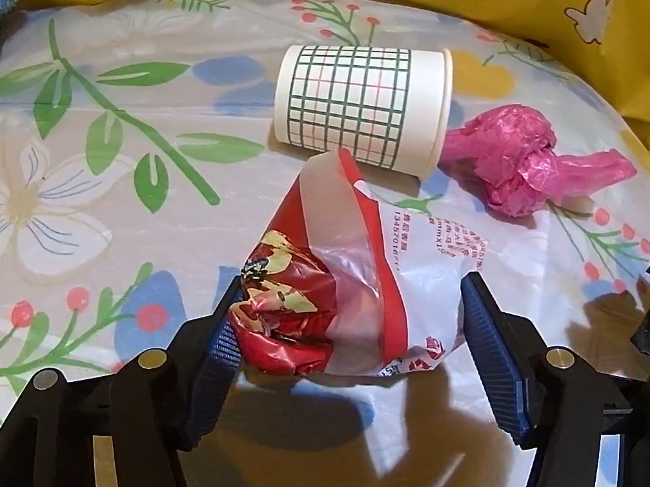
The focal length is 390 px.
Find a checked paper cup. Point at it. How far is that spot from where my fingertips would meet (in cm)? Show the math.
Where the fingertips would meet: pixel (355, 288), depth ≈ 13.1 cm
Checked paper cup: pixel (361, 104), depth ≈ 16.8 cm
Ahead = object depth − fingertip depth = 16.8 − 13.1 = 3.7 cm
Right of the fingertips ≈ 0.3 cm
Down from the fingertips ≈ -7.0 cm
Distance = √(ahead² + right² + down²) = √(3.7² + 0.3² + (-7.0)²) = 7.9 cm
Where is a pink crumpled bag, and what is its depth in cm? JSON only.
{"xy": [516, 161], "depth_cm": 18.5}
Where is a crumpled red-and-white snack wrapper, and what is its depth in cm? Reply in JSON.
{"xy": [406, 278], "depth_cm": 10.5}
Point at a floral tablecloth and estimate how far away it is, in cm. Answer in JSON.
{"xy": [38, 195], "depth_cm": 13.9}
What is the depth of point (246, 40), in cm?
25.6
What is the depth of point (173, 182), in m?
0.17
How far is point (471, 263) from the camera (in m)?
0.12
